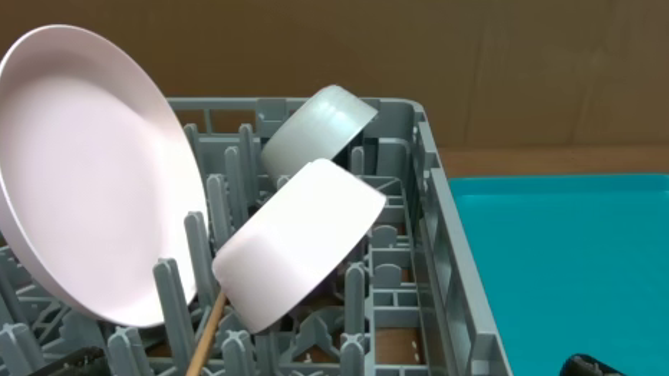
Distance, the point at (320, 329) to the point at (183, 2)? I need it in cm. Return JSON.
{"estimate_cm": 42.1}
Distance, the point at (560, 335) to the point at (534, 180)? I need it in cm. Return JSON.
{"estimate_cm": 21.8}
Distance, the point at (533, 109) to the point at (256, 128)? I need it in cm. Return JSON.
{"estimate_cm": 35.7}
Find which of the point at (560, 335) and the point at (534, 180) lies farther from the camera. Return JSON.
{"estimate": "point at (534, 180)"}
